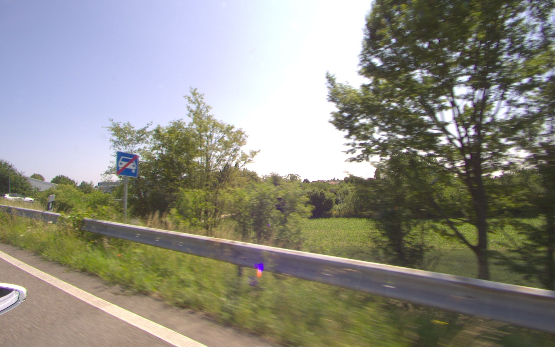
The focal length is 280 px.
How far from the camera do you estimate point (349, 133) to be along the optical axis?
9.59 meters

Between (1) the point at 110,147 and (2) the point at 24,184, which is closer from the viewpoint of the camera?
(1) the point at 110,147

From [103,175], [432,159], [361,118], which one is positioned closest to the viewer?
[361,118]

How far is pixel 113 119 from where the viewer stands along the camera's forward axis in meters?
15.1

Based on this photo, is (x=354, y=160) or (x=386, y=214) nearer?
(x=386, y=214)

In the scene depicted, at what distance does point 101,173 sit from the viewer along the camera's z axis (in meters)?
14.3

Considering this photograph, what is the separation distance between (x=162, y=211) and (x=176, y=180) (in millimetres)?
1614

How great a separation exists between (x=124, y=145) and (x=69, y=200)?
50.0 feet

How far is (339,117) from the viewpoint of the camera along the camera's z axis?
9300 millimetres

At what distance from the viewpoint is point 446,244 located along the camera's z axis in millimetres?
27769

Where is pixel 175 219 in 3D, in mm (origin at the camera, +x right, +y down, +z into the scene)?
(-3447, 1323, 9576)

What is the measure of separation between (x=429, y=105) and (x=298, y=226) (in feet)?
15.3

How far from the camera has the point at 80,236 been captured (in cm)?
697

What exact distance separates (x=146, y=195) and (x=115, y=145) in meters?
2.93

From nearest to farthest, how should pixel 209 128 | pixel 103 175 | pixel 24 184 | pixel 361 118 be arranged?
pixel 361 118 → pixel 209 128 → pixel 103 175 → pixel 24 184

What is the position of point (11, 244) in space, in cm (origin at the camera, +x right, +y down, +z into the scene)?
(-668, 159, 711)

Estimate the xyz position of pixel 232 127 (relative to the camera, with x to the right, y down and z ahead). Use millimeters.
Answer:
(-2063, -2232, 12944)

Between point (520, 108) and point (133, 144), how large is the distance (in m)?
15.9

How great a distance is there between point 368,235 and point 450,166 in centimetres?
2594

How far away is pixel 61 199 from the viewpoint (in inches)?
979

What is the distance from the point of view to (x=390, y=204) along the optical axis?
679 cm

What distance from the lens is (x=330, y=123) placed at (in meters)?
8.79

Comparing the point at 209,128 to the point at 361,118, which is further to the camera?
the point at 209,128
